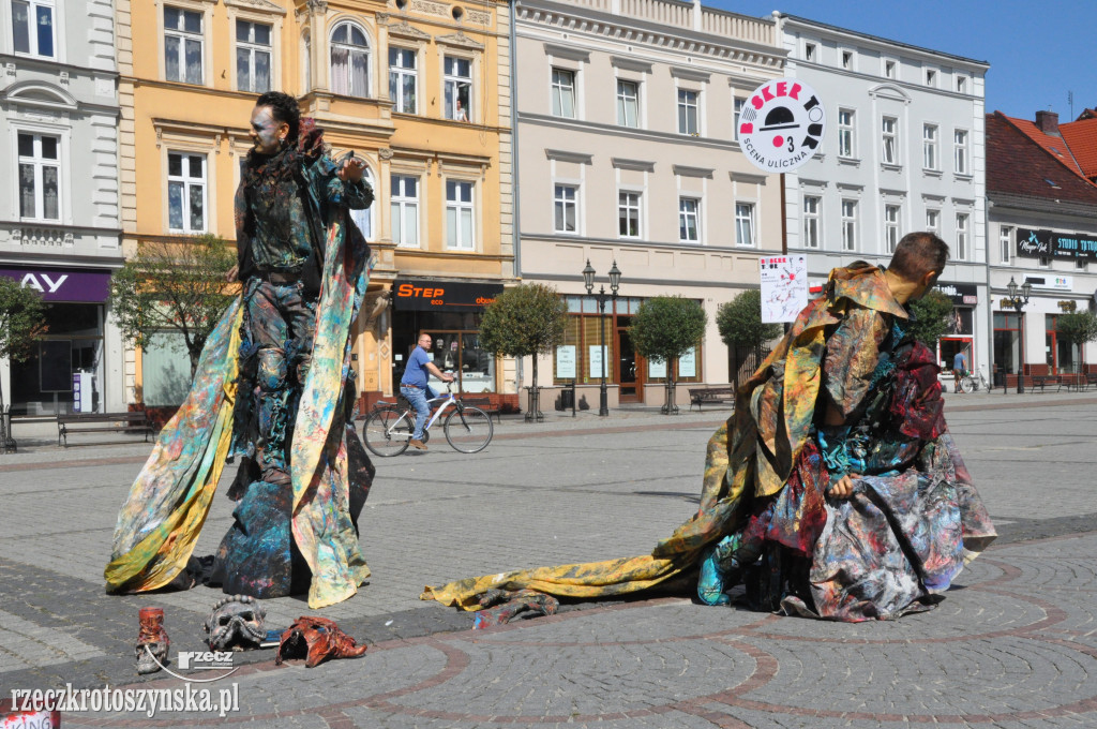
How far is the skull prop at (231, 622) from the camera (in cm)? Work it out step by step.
Opposite edges: (203, 628), (265, 628)
True size ≈ 25.7 cm
Apparent size = 265 − 203 = 62 px
Focal length ≈ 1200 px
Distance from the camera = focal length × true size ÷ apparent size = 1200 × 25.7 ÷ 62 = 497.4 cm
